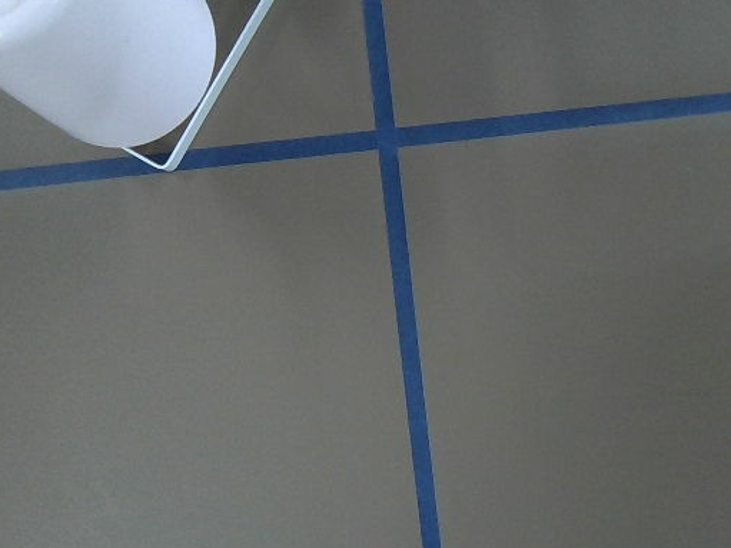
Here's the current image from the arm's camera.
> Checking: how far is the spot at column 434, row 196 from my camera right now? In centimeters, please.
Estimated at 34.9 cm.
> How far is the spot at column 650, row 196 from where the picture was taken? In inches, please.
That's 13.7 in.
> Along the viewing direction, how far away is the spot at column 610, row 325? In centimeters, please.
About 35.3 cm.
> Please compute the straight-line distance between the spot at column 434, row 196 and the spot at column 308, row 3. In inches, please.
That's roughly 4.6 in.
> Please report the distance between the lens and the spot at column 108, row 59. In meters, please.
I'd say 0.210 m.
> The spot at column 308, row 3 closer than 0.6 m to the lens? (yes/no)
yes
